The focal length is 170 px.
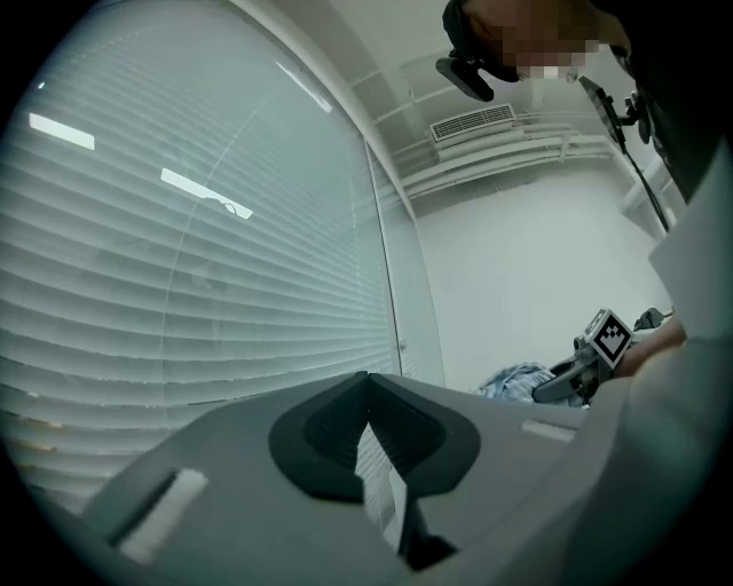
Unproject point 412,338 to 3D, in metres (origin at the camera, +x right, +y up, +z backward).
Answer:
(0.210, -0.210, -0.735)

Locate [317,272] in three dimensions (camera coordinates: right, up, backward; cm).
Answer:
(-9.4, 3.6, -33.2)

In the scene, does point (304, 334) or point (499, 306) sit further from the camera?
point (499, 306)

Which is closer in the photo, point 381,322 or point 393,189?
point 381,322

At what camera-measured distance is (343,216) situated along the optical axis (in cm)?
46.3

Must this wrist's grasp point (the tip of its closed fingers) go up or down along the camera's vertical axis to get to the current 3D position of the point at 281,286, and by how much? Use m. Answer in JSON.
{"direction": "up", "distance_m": 0.060}

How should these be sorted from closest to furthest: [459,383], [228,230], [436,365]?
[228,230] < [436,365] < [459,383]

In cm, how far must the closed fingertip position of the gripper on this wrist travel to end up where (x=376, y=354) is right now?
37.0

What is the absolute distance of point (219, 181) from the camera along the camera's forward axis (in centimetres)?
17.5

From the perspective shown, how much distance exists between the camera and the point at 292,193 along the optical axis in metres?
0.305

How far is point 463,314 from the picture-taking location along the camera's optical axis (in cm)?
154.3

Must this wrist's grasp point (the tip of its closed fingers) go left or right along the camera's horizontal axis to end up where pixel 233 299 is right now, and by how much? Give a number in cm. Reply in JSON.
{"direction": "left", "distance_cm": 17.0}

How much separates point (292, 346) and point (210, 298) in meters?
0.134

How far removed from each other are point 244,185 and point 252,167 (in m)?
0.049

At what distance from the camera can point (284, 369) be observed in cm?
22.3

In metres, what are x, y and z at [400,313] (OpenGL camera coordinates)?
(0.134, -0.085, -0.651)

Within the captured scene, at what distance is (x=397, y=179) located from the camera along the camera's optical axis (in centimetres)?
156.6

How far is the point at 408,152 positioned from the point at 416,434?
2.434m

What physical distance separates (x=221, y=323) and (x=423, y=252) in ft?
6.499

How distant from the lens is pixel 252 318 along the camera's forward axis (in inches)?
7.83

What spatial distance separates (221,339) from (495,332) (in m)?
1.876

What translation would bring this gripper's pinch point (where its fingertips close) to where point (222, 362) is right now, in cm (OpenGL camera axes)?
(-16.8, -2.7, -4.3)

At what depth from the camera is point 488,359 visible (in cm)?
134.8

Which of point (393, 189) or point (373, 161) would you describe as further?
point (393, 189)

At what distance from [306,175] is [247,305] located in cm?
33.1

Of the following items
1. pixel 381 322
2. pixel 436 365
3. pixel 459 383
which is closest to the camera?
pixel 381 322

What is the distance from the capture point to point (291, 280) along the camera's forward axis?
270 mm
